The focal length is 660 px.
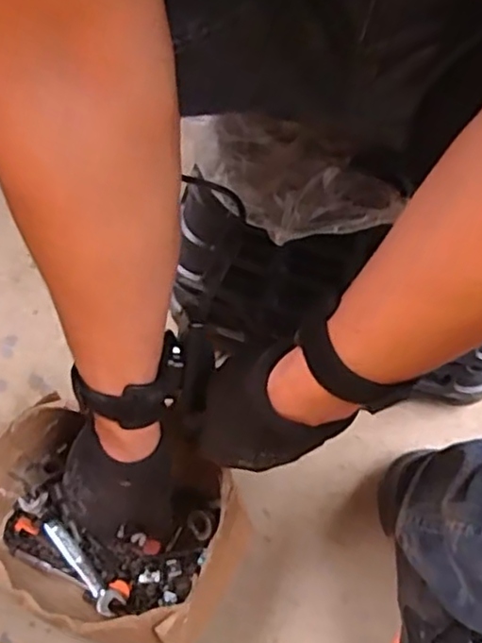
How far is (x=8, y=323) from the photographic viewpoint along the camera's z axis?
2.116 feet

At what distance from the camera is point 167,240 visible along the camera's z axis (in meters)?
0.358

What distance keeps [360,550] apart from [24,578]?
0.280 meters

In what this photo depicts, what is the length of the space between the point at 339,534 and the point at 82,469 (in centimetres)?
22.6

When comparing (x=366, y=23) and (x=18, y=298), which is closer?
(x=366, y=23)

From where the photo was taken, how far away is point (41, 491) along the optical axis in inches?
21.51

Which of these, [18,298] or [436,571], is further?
[18,298]

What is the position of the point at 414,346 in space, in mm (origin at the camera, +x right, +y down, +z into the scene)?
(74, 11, 289)

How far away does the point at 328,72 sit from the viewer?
39.4cm

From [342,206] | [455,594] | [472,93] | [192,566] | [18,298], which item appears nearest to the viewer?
[472,93]

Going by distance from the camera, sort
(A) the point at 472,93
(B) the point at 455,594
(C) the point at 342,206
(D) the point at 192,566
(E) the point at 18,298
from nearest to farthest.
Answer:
1. (A) the point at 472,93
2. (B) the point at 455,594
3. (C) the point at 342,206
4. (D) the point at 192,566
5. (E) the point at 18,298

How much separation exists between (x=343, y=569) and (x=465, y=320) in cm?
33.0

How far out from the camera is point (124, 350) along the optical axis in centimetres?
37.7

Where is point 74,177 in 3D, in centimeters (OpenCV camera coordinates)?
(-7.4, -6.3, 30.5)

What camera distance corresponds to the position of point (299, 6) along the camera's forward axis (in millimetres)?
378

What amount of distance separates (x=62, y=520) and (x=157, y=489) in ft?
0.372

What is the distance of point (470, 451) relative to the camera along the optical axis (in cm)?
42.9

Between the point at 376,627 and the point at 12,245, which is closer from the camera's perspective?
the point at 376,627

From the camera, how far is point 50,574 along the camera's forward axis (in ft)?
1.707

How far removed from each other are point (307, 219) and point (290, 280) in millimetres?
65

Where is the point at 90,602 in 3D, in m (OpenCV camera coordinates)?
(-0.123, 0.229, 0.511)

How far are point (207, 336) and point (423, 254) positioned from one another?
205mm

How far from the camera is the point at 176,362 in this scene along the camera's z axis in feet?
1.432
